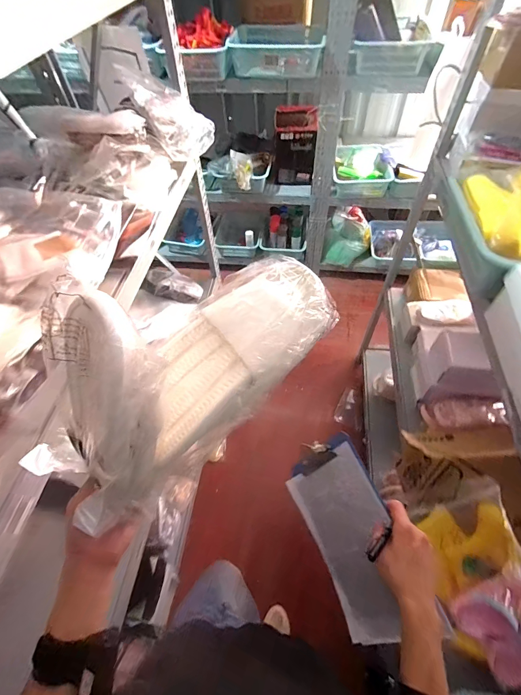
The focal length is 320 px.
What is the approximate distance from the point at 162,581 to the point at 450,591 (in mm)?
847

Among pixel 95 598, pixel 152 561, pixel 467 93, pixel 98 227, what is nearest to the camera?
pixel 95 598

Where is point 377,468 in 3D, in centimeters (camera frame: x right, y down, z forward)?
(47.0, 48.6, 129.3)

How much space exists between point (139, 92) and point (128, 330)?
0.922m

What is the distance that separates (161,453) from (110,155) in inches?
29.82

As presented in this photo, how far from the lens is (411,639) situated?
0.399 meters

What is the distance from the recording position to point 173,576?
3.667ft

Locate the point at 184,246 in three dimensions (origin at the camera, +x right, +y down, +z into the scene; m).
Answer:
(-0.479, -0.635, 2.014)

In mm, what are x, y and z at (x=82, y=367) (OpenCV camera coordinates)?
(-142, 16, 255)

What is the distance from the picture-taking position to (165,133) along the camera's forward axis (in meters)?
0.830

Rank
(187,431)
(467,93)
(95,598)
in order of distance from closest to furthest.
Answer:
(187,431), (95,598), (467,93)

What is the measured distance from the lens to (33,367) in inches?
22.11

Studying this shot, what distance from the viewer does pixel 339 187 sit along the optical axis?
5.366 ft

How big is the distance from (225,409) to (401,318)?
104.6cm

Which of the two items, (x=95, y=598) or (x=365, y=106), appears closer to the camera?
(x=95, y=598)

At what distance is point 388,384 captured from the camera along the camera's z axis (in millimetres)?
1369

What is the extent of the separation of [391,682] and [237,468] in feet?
3.767

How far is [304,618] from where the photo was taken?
3.731 feet

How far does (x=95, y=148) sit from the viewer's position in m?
0.756

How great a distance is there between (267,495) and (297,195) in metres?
1.509

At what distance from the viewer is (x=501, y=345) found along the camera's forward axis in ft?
1.767

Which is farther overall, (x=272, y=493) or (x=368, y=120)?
(x=368, y=120)

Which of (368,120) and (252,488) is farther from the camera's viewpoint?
(368,120)
